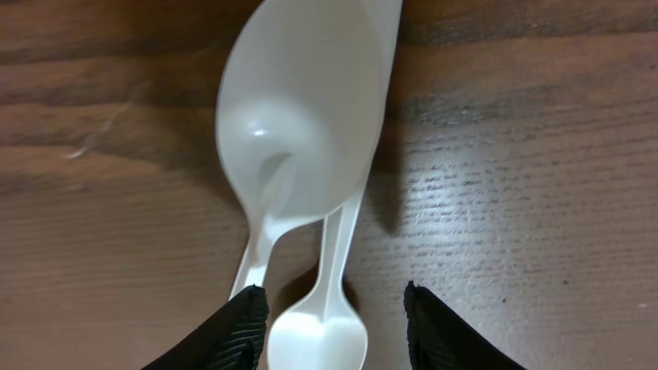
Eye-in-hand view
claw tip to the white spoon at [319, 334] distance: 3.3 cm.
